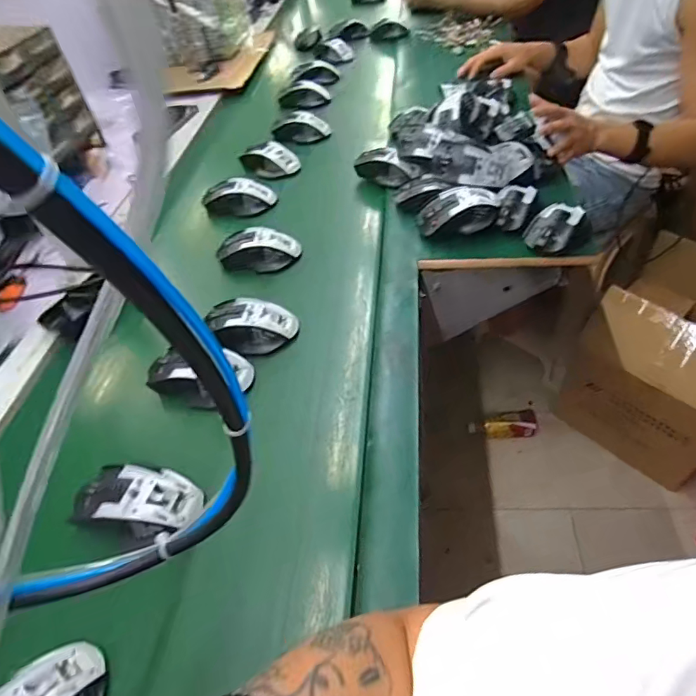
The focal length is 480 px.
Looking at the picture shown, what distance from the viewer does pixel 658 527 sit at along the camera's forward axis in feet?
3.591

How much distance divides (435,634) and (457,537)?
0.953 metres

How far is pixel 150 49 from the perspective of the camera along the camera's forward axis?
1.309 meters

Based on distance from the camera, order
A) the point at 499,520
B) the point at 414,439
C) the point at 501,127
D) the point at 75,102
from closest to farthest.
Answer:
the point at 414,439 < the point at 501,127 < the point at 75,102 < the point at 499,520

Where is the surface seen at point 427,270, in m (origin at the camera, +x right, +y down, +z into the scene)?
(0.115, -0.107, 0.672)

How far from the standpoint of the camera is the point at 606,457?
118.4cm

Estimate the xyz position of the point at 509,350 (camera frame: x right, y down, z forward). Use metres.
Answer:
(0.508, 0.011, 1.442)

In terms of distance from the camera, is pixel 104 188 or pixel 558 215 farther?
pixel 104 188

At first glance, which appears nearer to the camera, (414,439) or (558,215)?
(414,439)

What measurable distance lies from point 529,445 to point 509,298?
0.703 metres

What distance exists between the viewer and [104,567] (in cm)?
25.9

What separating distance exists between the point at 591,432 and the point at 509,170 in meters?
0.801

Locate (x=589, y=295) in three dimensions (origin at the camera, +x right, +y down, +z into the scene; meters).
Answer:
(0.635, -0.135, 1.201)

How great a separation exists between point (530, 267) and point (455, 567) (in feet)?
2.542

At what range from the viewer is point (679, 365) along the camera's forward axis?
95.9 centimetres

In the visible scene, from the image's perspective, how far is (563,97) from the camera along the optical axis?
1.146 meters

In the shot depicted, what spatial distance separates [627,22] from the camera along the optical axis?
2.945ft

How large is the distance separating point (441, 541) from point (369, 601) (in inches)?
32.50

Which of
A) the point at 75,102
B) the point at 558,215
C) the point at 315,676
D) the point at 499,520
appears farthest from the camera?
the point at 499,520

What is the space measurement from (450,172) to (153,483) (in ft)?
1.795

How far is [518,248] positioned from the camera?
63.1cm

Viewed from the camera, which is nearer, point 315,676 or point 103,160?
point 315,676

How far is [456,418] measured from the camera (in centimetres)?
127.2
